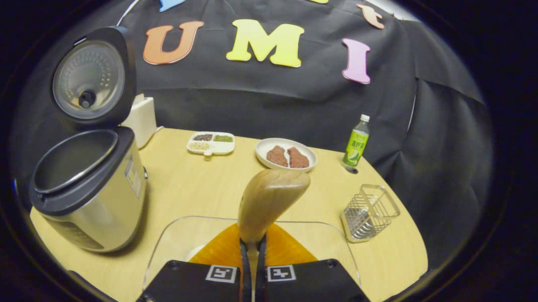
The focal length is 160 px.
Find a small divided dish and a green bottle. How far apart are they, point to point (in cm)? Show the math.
Small divided dish: pixel (208, 143), depth: about 54.2 cm
Green bottle: pixel (358, 140), depth: about 44.4 cm
Offset across the image: about 50.2 cm
Depth offset = 54.2 - 44.4 = 9.8 cm
Distance = sqrt(offset across the image^2 + depth offset^2) = sqrt(50.2^2 + 9.8^2) = 51.1 cm
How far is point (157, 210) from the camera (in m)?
0.277
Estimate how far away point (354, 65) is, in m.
0.547
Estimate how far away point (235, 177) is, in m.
0.413
